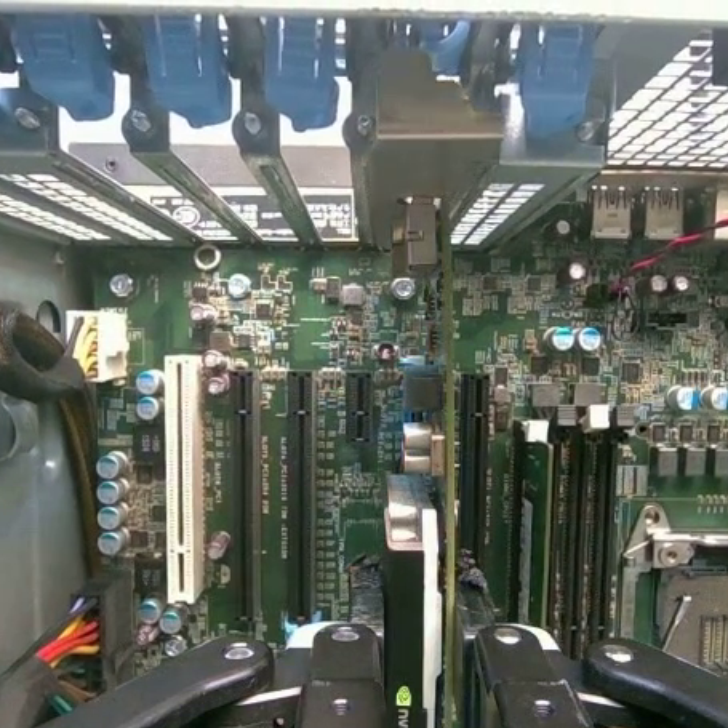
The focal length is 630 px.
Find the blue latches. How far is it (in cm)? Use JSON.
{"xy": [288, 63], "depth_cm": 10.0}
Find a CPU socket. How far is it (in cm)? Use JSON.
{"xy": [722, 591], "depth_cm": 23.3}
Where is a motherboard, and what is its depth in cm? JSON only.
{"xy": [272, 319], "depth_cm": 22.5}
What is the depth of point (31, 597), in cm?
19.8
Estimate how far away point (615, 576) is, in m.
0.232
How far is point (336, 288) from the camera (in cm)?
22.4
